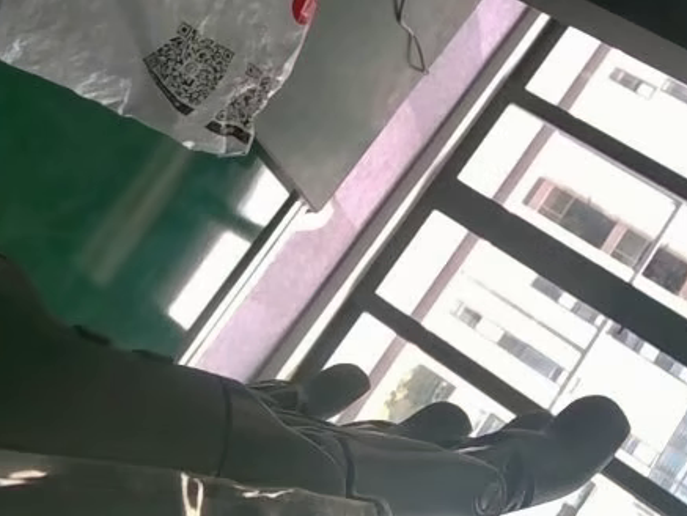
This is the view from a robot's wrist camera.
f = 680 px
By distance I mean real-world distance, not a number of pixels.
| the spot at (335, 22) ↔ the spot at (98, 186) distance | 0.19 metres |
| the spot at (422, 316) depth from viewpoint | 1.97 metres |
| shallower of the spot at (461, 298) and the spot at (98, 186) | the spot at (98, 186) |
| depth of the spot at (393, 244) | 2.00 metres |
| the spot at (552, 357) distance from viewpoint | 1.88 metres |
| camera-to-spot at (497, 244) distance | 1.99 metres |
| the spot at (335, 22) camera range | 0.47 metres |
